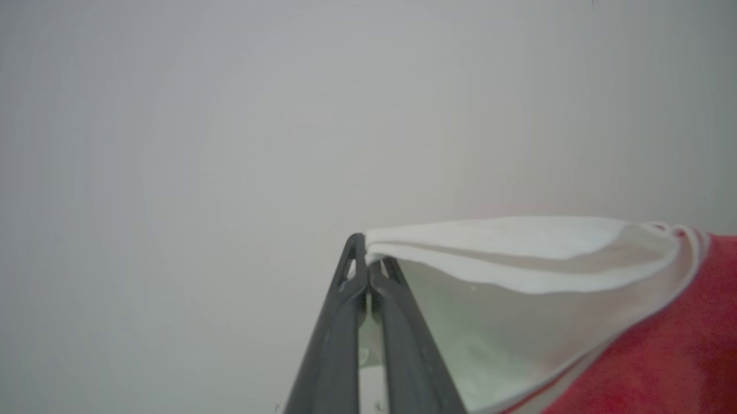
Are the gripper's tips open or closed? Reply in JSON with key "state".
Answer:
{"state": "closed"}
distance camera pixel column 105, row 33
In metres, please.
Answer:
0.311
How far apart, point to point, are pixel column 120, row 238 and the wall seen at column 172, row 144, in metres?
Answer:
0.136
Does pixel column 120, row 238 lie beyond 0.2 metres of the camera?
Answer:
Yes.
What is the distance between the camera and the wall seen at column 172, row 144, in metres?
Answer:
0.340
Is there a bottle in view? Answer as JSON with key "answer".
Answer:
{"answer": "no"}
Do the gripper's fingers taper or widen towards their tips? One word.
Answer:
taper
